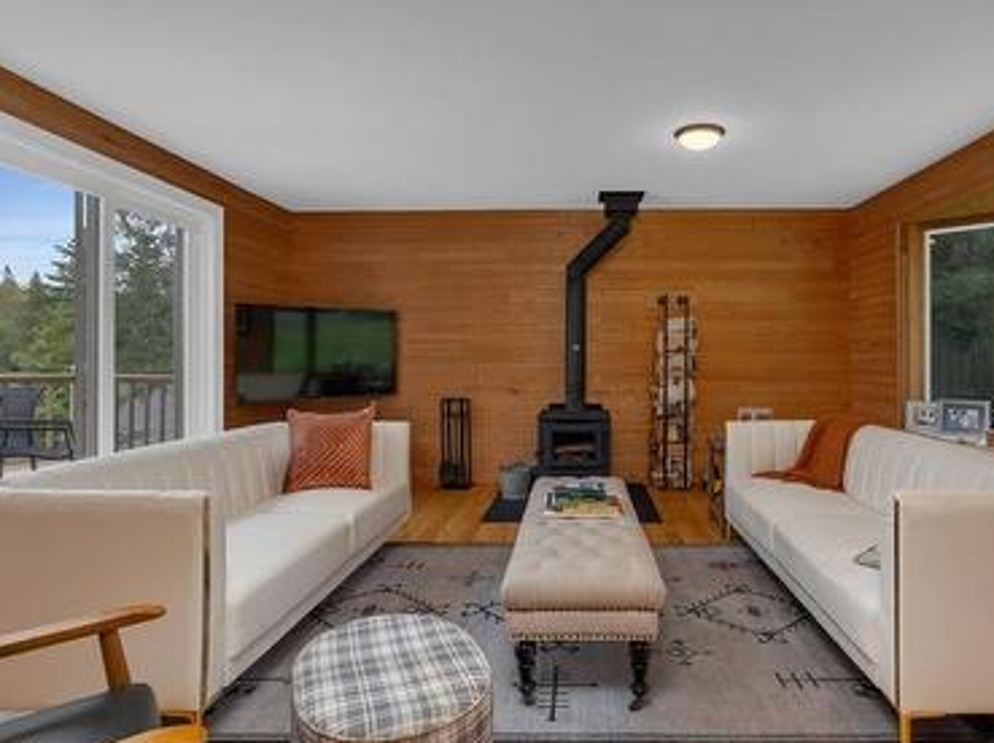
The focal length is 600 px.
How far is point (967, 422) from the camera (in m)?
4.04
